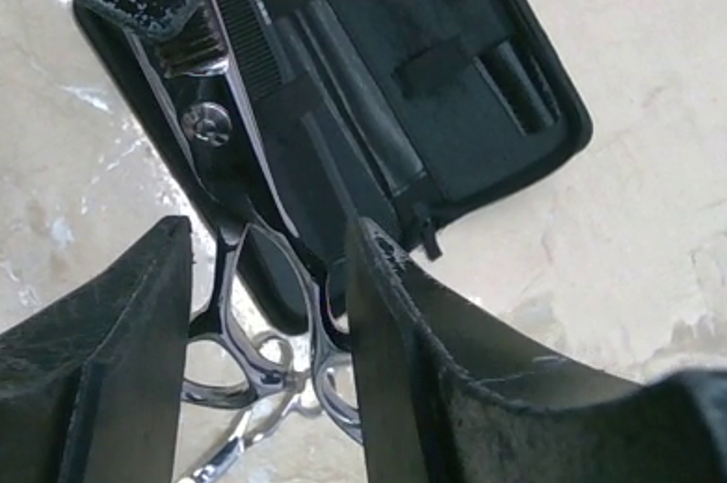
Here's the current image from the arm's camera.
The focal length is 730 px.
What's the along-axis gap between the gripper tips and the black case at (411, 91)?
[a] 19.9 centimeters [b] 30.8 centimeters
Answer: [a] 19.9 centimeters
From the wrist camera, does the black case at (411, 91) show up left or right of the gripper?
[a] left [b] right
Answer: [b] right
